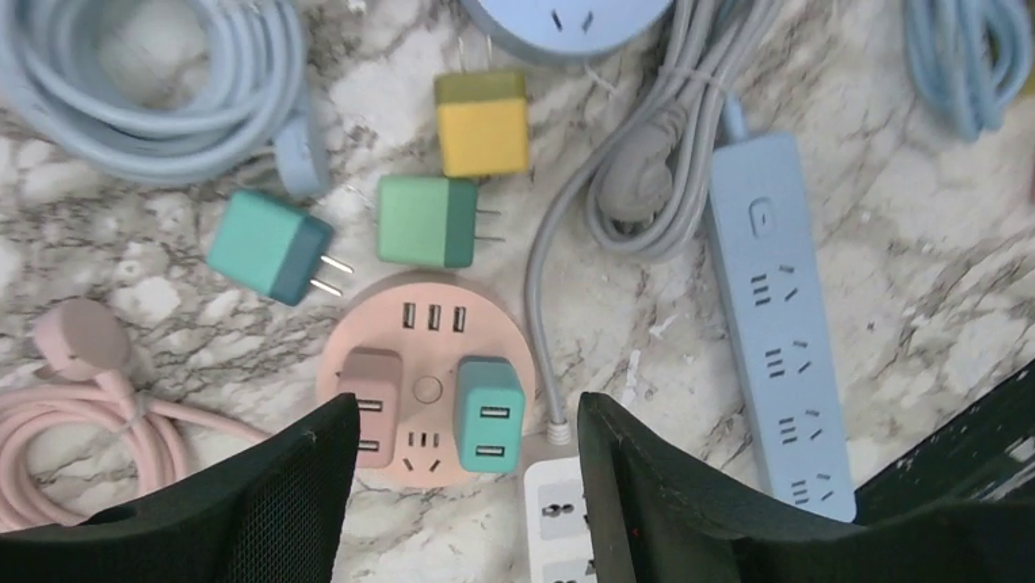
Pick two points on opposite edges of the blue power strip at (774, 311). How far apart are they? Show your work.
True span ≈ 4.9 cm
Endpoints: (727, 319), (823, 303)
Apparent span = √((823 - 727)² + (319 - 303)²) = 97 px
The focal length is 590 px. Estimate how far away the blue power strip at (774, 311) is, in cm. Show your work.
Distance from the camera = focal length · true span / apparent span = 590 · 4.9 / 97 = 29.8 cm
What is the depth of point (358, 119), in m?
0.28
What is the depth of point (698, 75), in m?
0.26
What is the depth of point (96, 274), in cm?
28.5
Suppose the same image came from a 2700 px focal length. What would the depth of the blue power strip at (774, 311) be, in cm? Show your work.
Distance from the camera = focal length · true span / apparent span = 2700 · 4.9 / 97 = 136.4 cm
